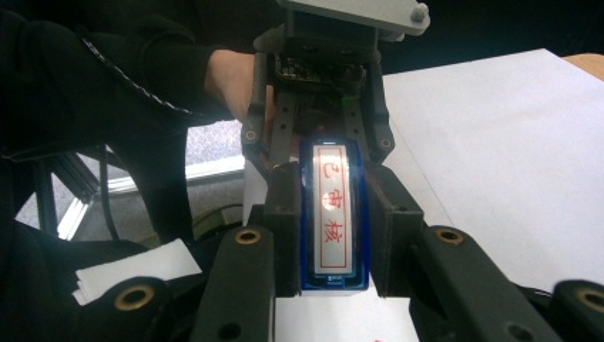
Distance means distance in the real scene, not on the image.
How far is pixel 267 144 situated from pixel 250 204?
17.9 cm

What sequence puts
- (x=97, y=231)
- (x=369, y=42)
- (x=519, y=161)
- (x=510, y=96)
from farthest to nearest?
(x=97, y=231), (x=510, y=96), (x=519, y=161), (x=369, y=42)

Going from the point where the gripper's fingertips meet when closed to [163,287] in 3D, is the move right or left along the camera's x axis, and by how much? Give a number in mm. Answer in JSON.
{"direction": "left", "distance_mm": 35}

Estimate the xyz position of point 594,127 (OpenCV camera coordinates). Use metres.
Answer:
(0.343, -0.050, 0.359)

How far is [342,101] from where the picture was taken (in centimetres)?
17.6

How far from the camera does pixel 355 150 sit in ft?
0.326

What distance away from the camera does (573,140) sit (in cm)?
34.8

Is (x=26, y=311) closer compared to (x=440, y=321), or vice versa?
(x=440, y=321)

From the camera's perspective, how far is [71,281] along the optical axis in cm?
28.2

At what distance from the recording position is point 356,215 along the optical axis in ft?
0.295

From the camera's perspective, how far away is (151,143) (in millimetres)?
381

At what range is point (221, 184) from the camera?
4.637ft

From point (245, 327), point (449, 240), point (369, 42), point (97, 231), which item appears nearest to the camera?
point (245, 327)

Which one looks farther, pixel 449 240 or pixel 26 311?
pixel 26 311

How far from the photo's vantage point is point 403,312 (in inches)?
9.34

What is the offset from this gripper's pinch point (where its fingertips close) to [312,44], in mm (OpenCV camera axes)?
(-3, -67, 36)

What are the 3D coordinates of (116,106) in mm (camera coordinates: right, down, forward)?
(-178, -62, 296)

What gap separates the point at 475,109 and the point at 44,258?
1.694 feet

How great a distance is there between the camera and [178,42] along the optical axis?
0.931 feet

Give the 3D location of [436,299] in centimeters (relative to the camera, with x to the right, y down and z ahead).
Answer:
(2.9, 2.7, 6.5)

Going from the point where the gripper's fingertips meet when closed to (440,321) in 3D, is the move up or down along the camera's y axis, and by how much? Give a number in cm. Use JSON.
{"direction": "down", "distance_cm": 2.5}

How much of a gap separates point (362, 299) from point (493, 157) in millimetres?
226

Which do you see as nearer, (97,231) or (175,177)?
(175,177)

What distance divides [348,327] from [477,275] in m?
0.203

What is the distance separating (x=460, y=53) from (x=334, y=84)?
0.718 m

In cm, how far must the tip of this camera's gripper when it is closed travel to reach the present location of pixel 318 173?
1.9

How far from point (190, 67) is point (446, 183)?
10.86 inches
